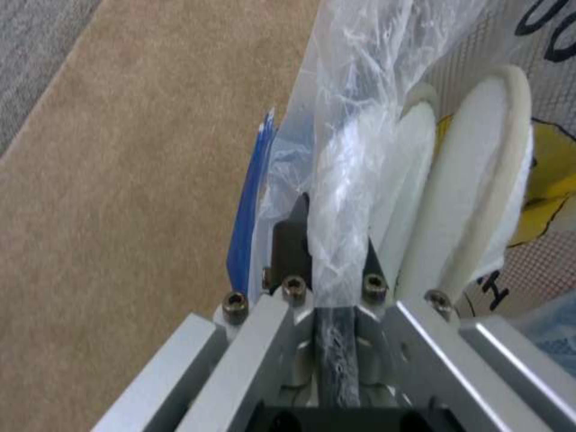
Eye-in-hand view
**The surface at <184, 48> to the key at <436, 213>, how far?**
Key not visible.

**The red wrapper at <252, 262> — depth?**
Can't see any red wrapper.

